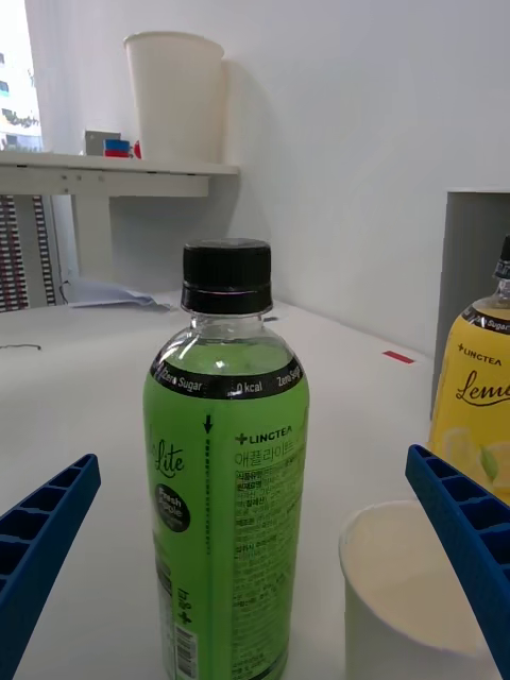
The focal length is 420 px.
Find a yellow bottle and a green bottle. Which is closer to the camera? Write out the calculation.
Yellow bottle: at (475, 404), depth: about 20.9 cm
Green bottle: at (226, 468), depth: about 13.5 cm
Compare the depths: 13.5 < 20.9
Closer: green bottle
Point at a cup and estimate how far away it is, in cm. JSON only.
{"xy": [409, 595], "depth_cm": 16.6}
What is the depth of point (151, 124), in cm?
86.2
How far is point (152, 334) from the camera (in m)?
0.663
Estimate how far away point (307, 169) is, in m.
0.758
